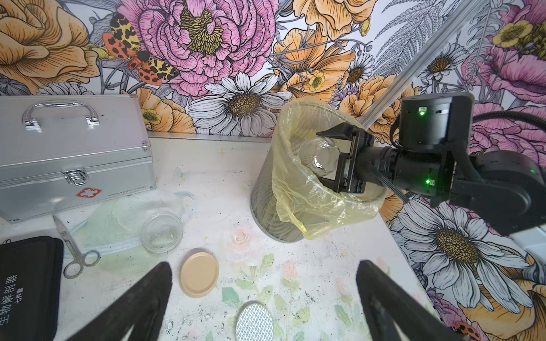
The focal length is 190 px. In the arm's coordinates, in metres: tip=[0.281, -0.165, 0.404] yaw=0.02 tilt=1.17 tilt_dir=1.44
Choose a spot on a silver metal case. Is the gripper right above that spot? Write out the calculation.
Silver metal case: pixel (76, 153)
Where the gripper would land: (201, 314)
Gap right in the picture ≈ -0.262 m
Gap up in the picture ≈ 0.201 m
Picture right, in the arm's axes = (cos(yaw), sin(yaw)) = (cos(0.02), sin(0.02)) = (1.000, 0.020)
Picture up, in the arm's axes = (-sin(yaw), cos(yaw)) = (-0.020, 1.000)
Move = gap right * picture right + gap up * picture up = -0.262 * (1.000, 0.020) + 0.201 * (-0.020, 1.000) = (-0.266, 0.196) m
Target = tip + move = (0.281, -0.165) + (-0.266, 0.196) = (0.015, 0.031) m
Distance to move = sqrt((-0.266)^2 + 0.196^2) = 0.330 m
Lined up (within 0.02 m)? 0.330 >= 0.02, so no
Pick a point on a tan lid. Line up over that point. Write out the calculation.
Tan lid: pixel (200, 270)
Where the gripper would land: (201, 314)
Gap right in the picture ≈ -0.019 m
Gap up in the picture ≈ 0.072 m
Picture right, in the arm's axes = (cos(yaw), sin(yaw)) = (cos(0.02), sin(0.02)) = (1.000, 0.020)
Picture up, in the arm's axes = (-sin(yaw), cos(yaw)) = (-0.020, 1.000)
Move = gap right * picture right + gap up * picture up = -0.019 * (1.000, 0.020) + 0.072 * (-0.020, 1.000) = (-0.020, 0.072) m
Target = tip + move = (0.281, -0.165) + (-0.020, 0.072) = (0.261, -0.093) m
Distance to move = sqrt((-0.020)^2 + 0.072^2) = 0.075 m
Lined up already (within 0.02 m)? 0.075 >= 0.02, so no
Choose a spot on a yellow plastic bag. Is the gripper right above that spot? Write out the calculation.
Yellow plastic bag: pixel (319, 210)
Where the gripper would land: (201, 314)
Gap right in the picture ≈ 0.138 m
Gap up in the picture ≈ 0.118 m
Picture right, in the arm's axes = (cos(yaw), sin(yaw)) = (cos(0.02), sin(0.02)) = (1.000, 0.020)
Picture up, in the arm's axes = (-sin(yaw), cos(yaw)) = (-0.020, 1.000)
Move = gap right * picture right + gap up * picture up = 0.138 * (1.000, 0.020) + 0.118 * (-0.020, 1.000) = (0.136, 0.121) m
Target = tip + move = (0.281, -0.165) + (0.136, 0.121) = (0.417, -0.044) m
Distance to move = sqrt(0.136^2 + 0.121^2) = 0.182 m
Lined up (within 0.02 m)? 0.182 >= 0.02, so no
